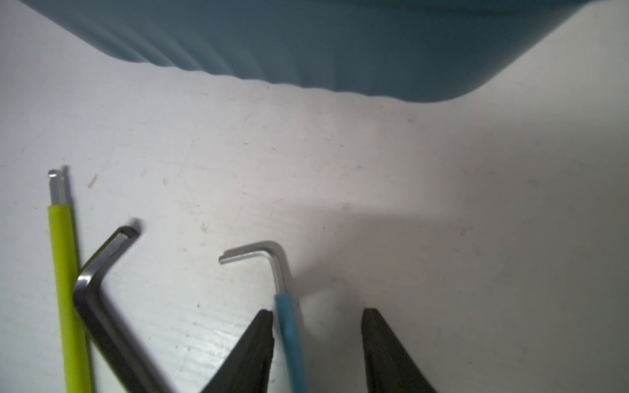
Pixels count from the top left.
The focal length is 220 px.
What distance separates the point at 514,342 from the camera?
90 mm
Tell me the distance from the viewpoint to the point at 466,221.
97 mm
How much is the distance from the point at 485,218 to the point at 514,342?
48 mm
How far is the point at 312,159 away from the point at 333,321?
69 mm
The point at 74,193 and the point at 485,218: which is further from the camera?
the point at 74,193
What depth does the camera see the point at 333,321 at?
97 mm
